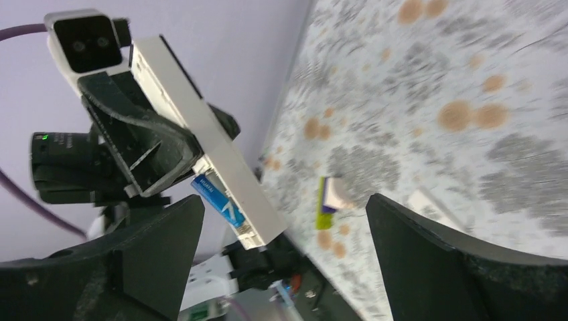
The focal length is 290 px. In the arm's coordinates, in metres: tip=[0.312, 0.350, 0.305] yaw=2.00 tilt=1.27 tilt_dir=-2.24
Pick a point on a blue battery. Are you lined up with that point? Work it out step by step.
Blue battery: at (209, 192)
Where the gripper would land if it went straight down: (512, 201)
Gap right in the picture ≈ -0.059 m
Gap up in the picture ≈ 0.006 m
Picture right, in the arm's axes = (cos(yaw), sin(yaw)) = (cos(2.00), sin(2.00)) = (-0.416, 0.909)
Picture up, in the arm's axes = (-sin(yaw), cos(yaw)) = (-0.909, -0.416)
Move = gap right × picture right + gap up × picture up = -0.059 × (-0.416, 0.909) + 0.006 × (-0.909, -0.416) = (0.019, -0.056) m
Goal = tip + move = (0.312, 0.350) + (0.019, -0.056) = (0.331, 0.294) m
Length of the move = √(0.019² + (-0.056)²) = 0.059 m
Lined up (within 0.02 m)? 0.059 ≥ 0.02, so no
